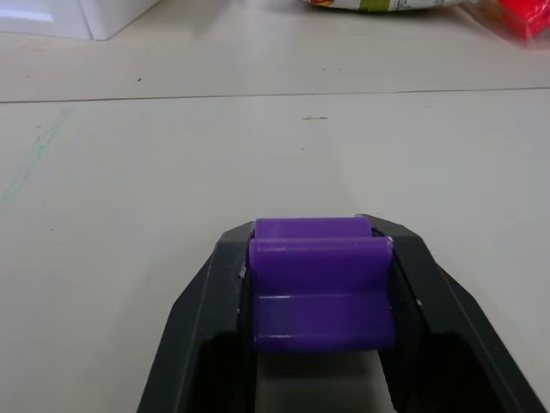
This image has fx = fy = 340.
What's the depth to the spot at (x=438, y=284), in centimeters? approximately 6.3 cm
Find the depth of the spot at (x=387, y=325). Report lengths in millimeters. approximately 69 mm
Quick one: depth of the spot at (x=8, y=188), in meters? approximately 0.137 m
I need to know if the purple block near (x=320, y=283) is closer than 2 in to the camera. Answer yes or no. no
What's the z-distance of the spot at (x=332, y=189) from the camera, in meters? approximately 0.137 m
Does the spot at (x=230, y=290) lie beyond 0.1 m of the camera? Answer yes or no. no
